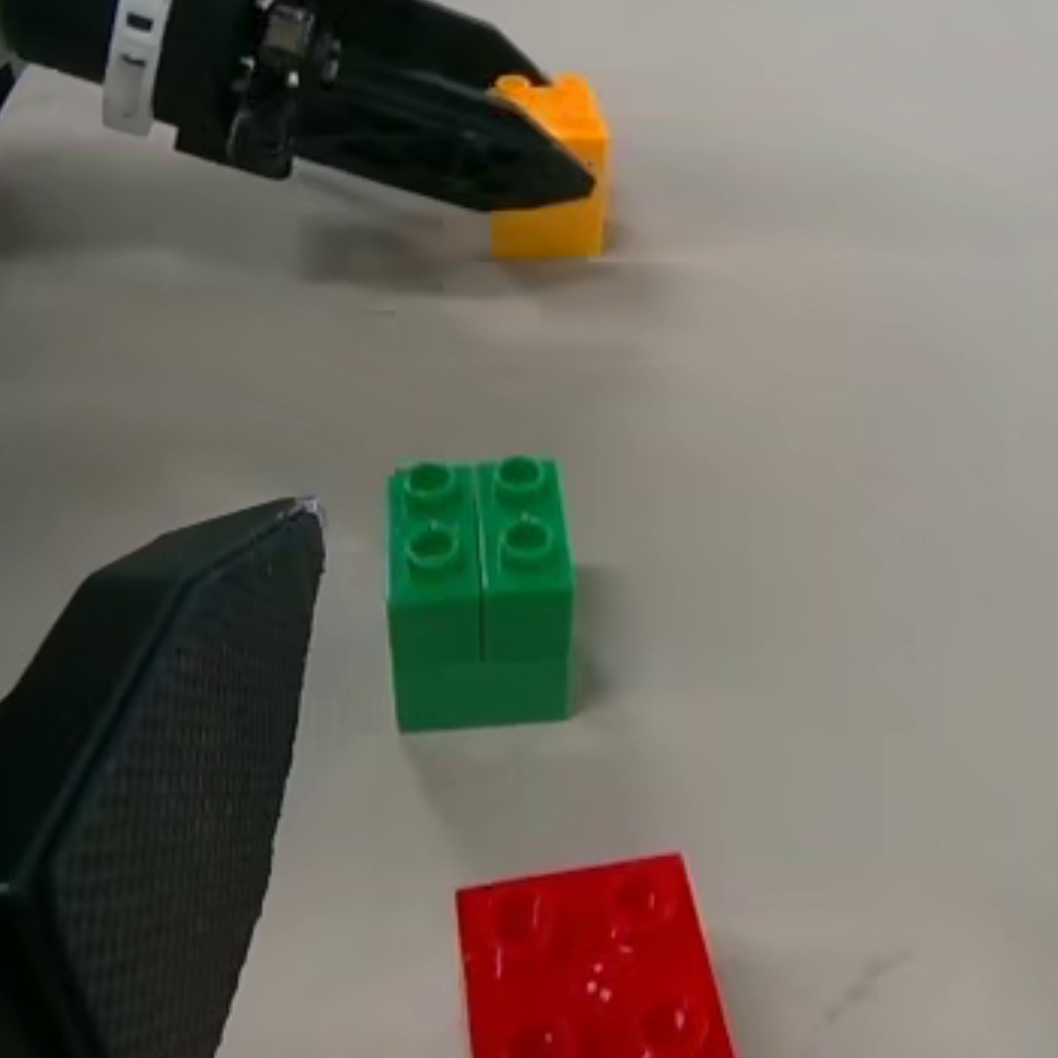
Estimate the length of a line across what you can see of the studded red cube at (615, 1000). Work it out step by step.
Actual span ≈ 3.0 cm
Opposite edges: (467, 1015), (716, 990)
Span in the image = √((716 - 467)² + (1015 - 990)²) = 250 px
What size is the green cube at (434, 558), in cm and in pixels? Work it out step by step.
Actual span ≈ 3.5 cm
Opposite edges: (434, 462), (434, 670)
Span in the image = 670 - 462 = 208 px
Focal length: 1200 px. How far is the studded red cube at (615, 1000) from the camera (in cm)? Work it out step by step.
Distance = focal length · actual span / span in the image = 1200 · 3.0 / 250 = 14.4 cm
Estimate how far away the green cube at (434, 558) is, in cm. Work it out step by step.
Distance = focal length · actual span / span in the image = 1200 · 3.5 / 208 = 20.2 cm
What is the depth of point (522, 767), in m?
0.206
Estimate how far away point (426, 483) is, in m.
0.209
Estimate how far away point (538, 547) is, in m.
0.199
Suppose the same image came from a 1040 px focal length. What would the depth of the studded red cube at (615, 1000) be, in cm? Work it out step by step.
Distance = focal length · actual span / span in the image = 1040 · 3.0 / 250 = 12.5 cm
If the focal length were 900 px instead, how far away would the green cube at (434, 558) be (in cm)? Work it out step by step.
Distance = focal length · actual span / span in the image = 900 · 3.5 / 208 = 15.1 cm
